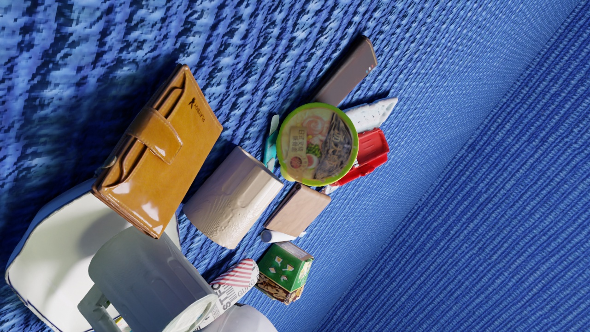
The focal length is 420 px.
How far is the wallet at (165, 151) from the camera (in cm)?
37.5
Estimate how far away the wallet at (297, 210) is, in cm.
83.3
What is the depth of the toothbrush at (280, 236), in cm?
92.7
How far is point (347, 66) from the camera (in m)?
0.613
